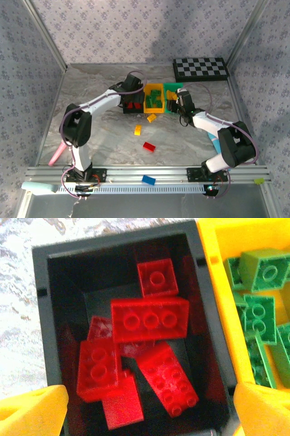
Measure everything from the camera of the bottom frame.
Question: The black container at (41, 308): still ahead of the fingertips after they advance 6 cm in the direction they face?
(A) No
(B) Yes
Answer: A

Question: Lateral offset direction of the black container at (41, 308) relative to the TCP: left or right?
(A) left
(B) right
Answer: A

